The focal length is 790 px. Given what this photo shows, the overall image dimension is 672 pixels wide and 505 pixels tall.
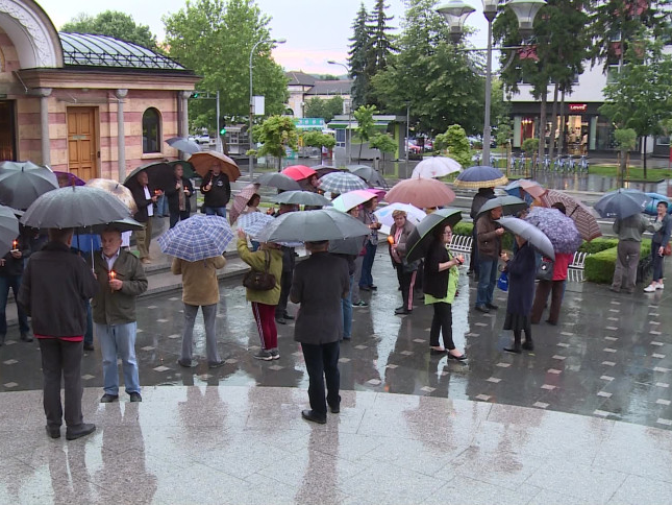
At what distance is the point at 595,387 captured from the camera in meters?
9.17

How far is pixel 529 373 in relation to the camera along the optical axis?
31.6 feet

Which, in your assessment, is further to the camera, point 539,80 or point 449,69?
point 449,69

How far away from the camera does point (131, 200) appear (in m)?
11.4

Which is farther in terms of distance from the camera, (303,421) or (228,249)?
(228,249)

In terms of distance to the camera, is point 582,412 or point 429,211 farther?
point 429,211

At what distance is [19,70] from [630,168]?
128 ft

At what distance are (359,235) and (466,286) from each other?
703 centimetres

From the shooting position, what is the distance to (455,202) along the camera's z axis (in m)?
29.9

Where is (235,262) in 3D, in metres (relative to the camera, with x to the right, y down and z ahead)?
(-1.98, 0.20, 15.57)

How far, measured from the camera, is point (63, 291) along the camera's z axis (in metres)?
6.55

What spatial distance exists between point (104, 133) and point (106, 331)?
1237cm

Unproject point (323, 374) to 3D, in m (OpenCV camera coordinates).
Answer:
(-0.12, 1.14, 7.47)

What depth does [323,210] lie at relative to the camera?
769 cm

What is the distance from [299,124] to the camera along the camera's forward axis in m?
69.6

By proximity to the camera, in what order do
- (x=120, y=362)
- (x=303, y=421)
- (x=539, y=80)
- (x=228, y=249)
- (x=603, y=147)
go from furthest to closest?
(x=603, y=147)
(x=539, y=80)
(x=228, y=249)
(x=120, y=362)
(x=303, y=421)

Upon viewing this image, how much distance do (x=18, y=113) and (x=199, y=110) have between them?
3705 cm

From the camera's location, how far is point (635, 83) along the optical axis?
37.9 meters

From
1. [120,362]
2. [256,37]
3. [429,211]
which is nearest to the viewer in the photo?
[120,362]

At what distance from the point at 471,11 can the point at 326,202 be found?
761cm

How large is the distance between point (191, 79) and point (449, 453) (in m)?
16.0

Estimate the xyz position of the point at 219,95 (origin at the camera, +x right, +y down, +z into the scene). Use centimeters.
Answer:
(-755, -1014, 5099)

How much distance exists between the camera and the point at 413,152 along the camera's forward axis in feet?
184
